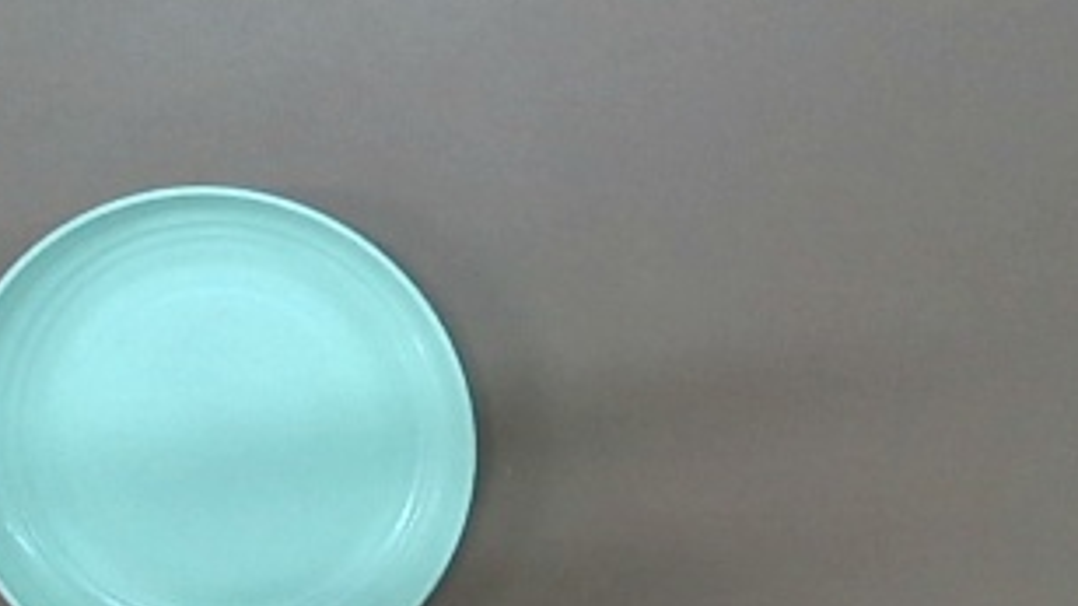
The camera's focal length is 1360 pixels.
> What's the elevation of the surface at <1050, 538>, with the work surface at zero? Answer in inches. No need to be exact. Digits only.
0
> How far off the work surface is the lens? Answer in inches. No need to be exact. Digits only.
21
